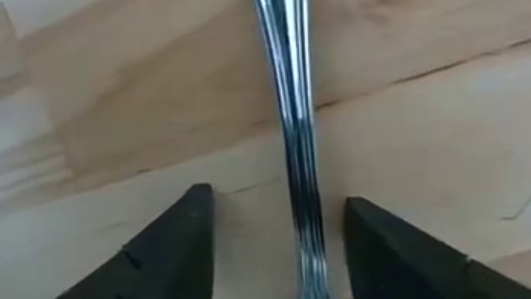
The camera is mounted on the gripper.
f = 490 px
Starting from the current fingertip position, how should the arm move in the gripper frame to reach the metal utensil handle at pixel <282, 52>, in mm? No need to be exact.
The arm brings its fingertips to the metal utensil handle at pixel <282, 52> by translating the gripper 1 mm left, 36 mm up and 2 mm forward.
